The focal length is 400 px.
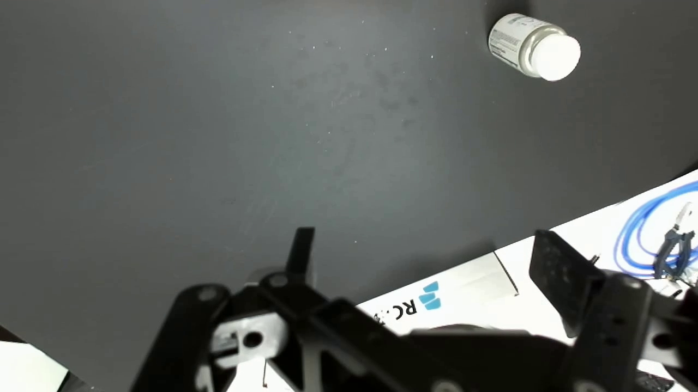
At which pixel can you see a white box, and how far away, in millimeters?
[471, 280], 635 millimeters

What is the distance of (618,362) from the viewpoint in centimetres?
7.7

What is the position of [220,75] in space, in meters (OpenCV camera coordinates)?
(-0.148, -0.140, 0.454)

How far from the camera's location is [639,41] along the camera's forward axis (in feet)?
1.612

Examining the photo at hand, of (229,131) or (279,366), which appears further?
(229,131)

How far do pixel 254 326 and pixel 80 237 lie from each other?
556 mm

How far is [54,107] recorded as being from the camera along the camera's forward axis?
17.78 inches

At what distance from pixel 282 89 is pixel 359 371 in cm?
43.3

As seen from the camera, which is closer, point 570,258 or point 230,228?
point 570,258

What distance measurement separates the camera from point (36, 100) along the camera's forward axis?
0.445m

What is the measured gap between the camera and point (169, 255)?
58.4 centimetres

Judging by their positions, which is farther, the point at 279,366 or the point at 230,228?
the point at 230,228

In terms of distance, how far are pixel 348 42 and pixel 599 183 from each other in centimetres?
43.8

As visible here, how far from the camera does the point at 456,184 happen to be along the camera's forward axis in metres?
0.575

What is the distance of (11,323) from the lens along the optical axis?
0.618 meters

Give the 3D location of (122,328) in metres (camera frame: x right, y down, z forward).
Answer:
(-0.372, 0.214, 0.653)

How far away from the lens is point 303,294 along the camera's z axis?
0.354 feet

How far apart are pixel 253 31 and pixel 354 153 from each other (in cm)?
19.0
